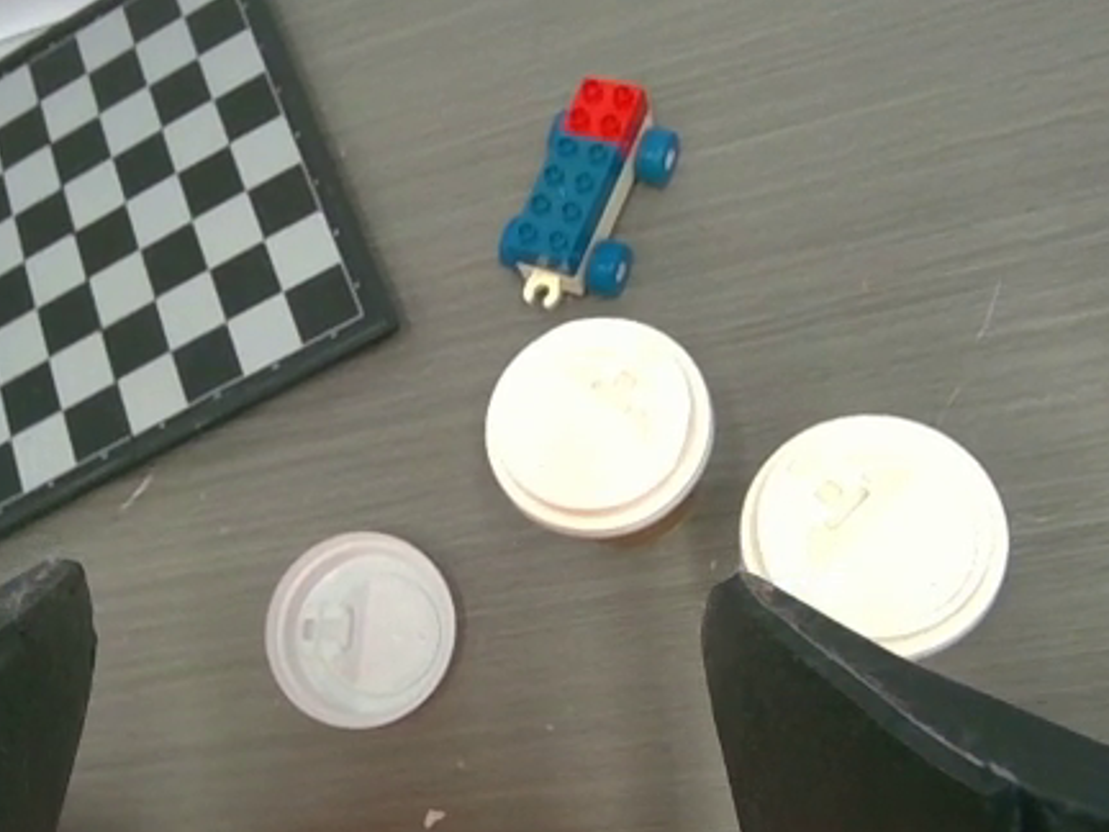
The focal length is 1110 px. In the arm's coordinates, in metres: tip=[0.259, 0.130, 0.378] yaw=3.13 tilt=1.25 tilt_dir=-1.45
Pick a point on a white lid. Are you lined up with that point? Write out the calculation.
White lid: pixel (360, 617)
Going straight down, the gripper lands at: (706, 784)
Gap right in the image ≈ -0.156 m
Gap up in the image ≈ 0.082 m
Image right, in the arm's axes = (cos(yaw), sin(yaw)) = (cos(3.13), sin(3.13)) = (-1.000, 0.012)
Image up, in the arm's axes = (-sin(yaw), cos(yaw)) = (-0.012, -1.000)
Move = gap right * image right + gap up * image up = -0.156 * (-1.000, 0.012) + 0.082 * (-0.012, -1.000) = (0.155, -0.084) m
Goal = tip + move = (0.259, 0.130) + (0.155, -0.084) = (0.414, 0.046) m
Length of the move = sqrt(0.155^2 + (-0.084)^2) = 0.176 m
Lined up (within 0.02 m)? 0.176 >= 0.02, so no
